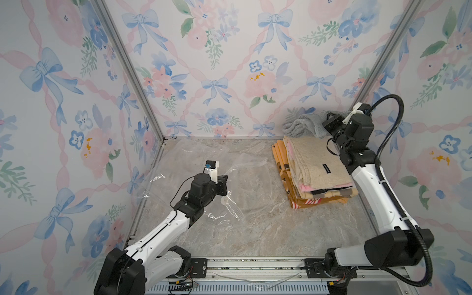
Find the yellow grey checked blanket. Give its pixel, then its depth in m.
(340, 194), 0.875 m
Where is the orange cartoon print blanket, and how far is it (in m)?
(286, 177), 1.004 m
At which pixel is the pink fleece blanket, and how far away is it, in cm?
(296, 175), 87.6 cm
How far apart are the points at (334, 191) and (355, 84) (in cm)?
59.0
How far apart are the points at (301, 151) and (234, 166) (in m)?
0.35
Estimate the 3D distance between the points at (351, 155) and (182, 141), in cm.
98.9
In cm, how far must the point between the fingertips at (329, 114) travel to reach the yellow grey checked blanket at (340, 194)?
39.3
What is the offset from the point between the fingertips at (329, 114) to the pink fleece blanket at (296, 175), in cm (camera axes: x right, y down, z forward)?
-9.1, 25.8, 13.6
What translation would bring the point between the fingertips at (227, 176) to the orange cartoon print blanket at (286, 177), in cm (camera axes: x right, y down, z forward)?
31.2, 2.4, 18.3
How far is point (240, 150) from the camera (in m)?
1.18
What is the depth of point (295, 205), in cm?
90.9
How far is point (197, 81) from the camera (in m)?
0.98
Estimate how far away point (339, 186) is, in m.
0.83
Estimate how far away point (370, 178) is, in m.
0.49
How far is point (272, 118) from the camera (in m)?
1.16
